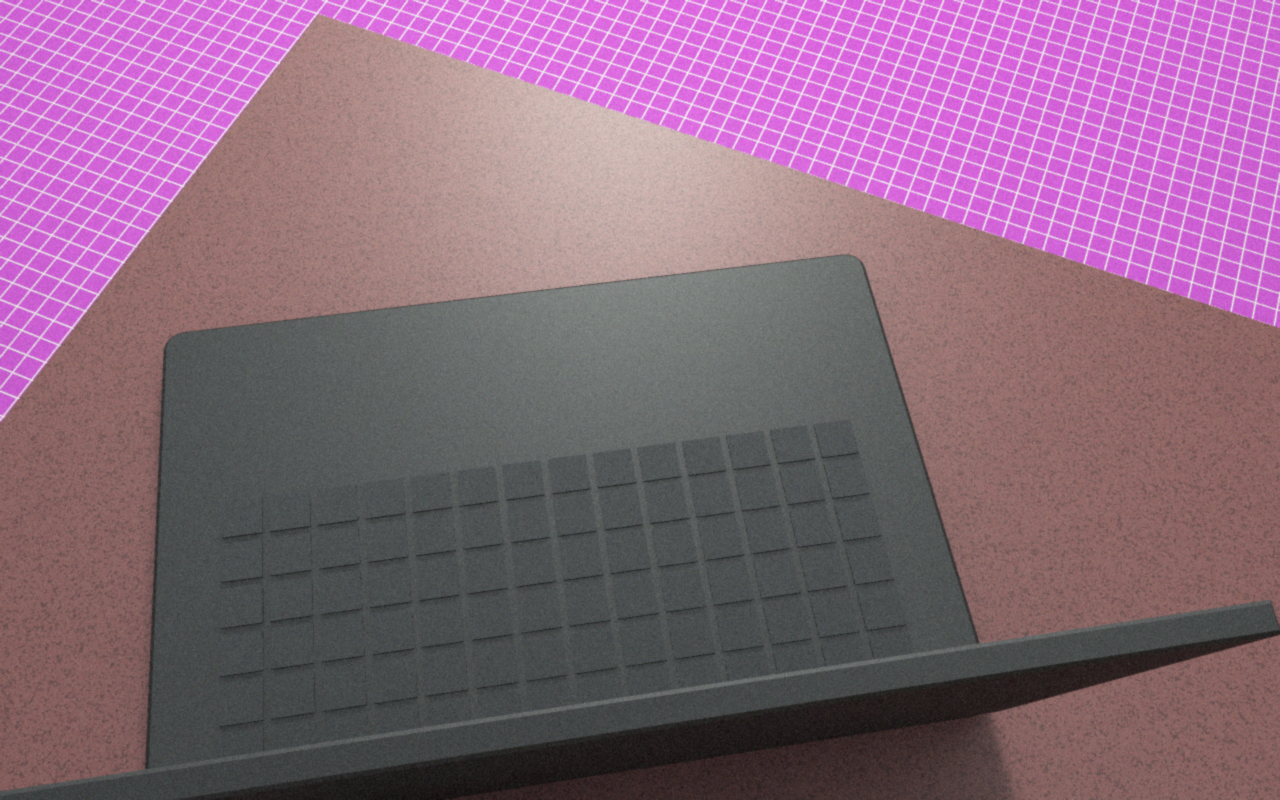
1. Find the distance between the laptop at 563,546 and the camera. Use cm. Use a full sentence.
The laptop at 563,546 appears at a camera distance of 47.8 cm.
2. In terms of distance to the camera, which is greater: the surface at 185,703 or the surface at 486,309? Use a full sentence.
In this photo, of the surface at 185,703 and the surface at 486,309, the more distant one is the surface at 486,309.
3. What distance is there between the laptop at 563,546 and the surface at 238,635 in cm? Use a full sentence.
The actual distance between the laptop at 563,546 and the surface at 238,635 is close to 12.9 cm.
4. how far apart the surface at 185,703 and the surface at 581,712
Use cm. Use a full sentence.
The 3D distance between the surface at 185,703 and the surface at 581,712 comes to 25.0 cm.
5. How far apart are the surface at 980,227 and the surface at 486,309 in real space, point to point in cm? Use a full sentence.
The vector from the surface at 980,227 to the surface at 486,309 has a length of 102.1 cm.
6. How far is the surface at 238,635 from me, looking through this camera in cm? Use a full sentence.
The surface at 238,635 lies at roughly 45.7 cm from the camera.
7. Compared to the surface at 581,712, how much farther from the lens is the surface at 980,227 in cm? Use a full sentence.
Seen from the camera, the surface at 980,227 lies further off than the surface at 581,712 by about 116.7 cm.
